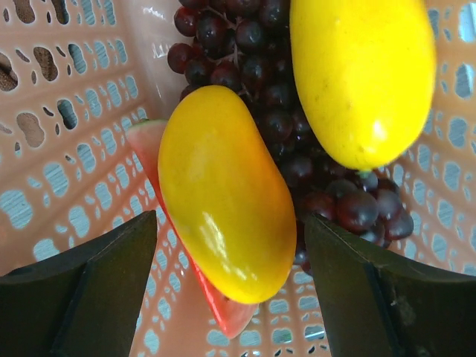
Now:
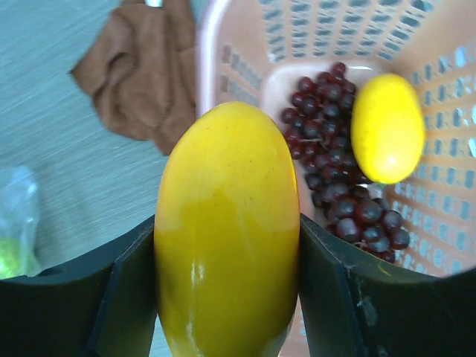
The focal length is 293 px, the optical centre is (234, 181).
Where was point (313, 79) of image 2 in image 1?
out of view
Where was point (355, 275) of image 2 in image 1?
on the gripper
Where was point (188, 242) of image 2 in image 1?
moved
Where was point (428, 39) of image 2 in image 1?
out of view
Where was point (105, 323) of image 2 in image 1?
on the gripper
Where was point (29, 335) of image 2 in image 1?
on the gripper
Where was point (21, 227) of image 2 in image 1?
out of view
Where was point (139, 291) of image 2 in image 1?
on the gripper
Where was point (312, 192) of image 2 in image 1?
hidden
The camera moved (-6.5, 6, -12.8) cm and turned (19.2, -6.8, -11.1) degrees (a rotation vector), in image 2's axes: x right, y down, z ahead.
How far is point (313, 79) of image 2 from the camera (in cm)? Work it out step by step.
Same point in image 1: out of view, so can't triangulate
Estimated depth ≈ 32.6 cm
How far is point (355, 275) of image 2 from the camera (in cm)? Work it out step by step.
Same point in image 1: it moves with the camera, so can't triangulate
Estimated depth ≈ 7.1 cm
